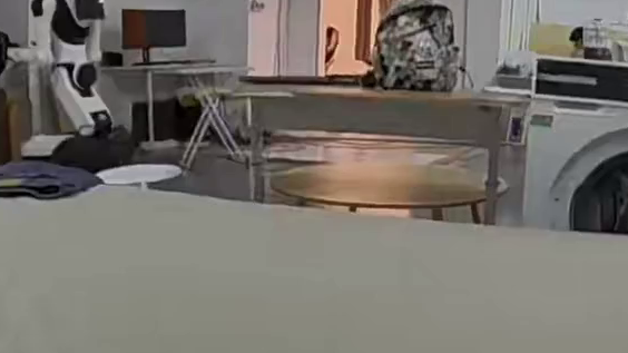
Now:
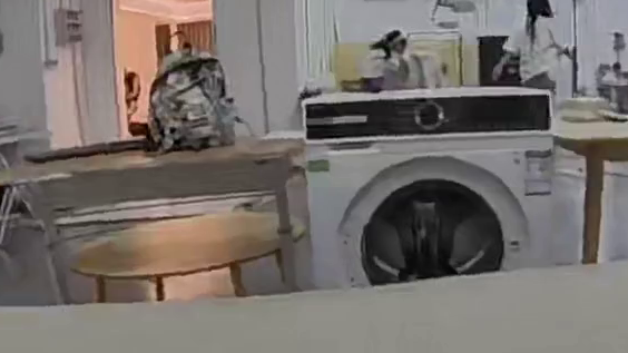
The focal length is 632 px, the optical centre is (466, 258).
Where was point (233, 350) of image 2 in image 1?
[466, 262]
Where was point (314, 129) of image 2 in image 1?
[543, 84]
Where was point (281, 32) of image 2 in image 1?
[486, 6]
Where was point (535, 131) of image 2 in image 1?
out of view
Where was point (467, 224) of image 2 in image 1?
out of view
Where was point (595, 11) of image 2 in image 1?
out of view
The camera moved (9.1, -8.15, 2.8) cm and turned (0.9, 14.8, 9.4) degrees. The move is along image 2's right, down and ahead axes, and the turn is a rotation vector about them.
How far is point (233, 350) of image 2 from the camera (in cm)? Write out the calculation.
In image 1: (466, 262)
Lens distortion: too large to triangulate
Depth ≈ 77.0 cm
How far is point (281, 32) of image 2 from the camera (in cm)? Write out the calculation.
In image 1: (486, 6)
Lens distortion: too large to triangulate
Depth ≈ 591.1 cm
